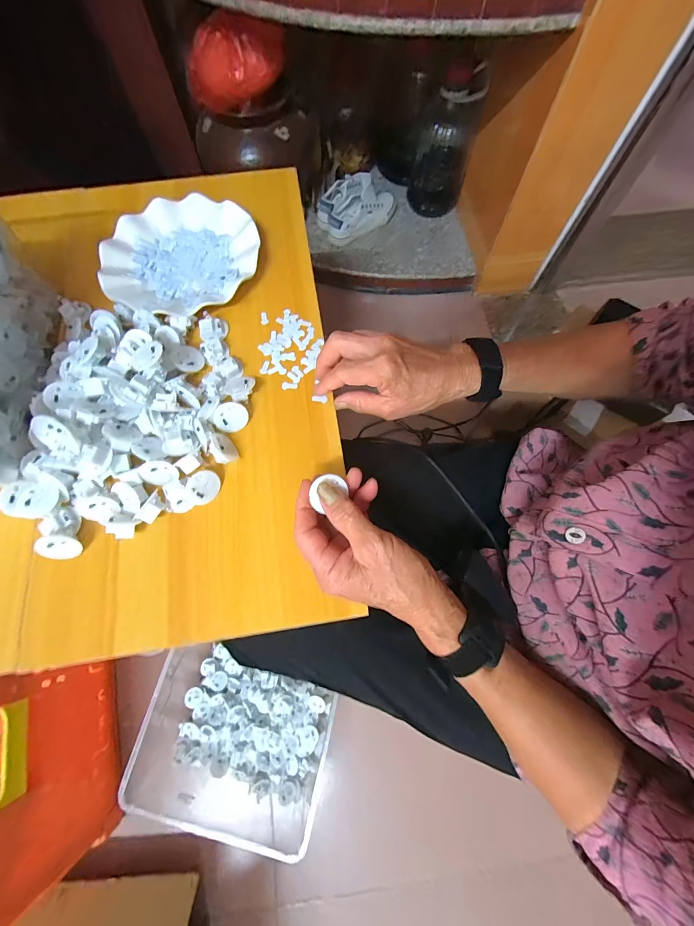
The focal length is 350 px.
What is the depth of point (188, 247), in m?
0.41
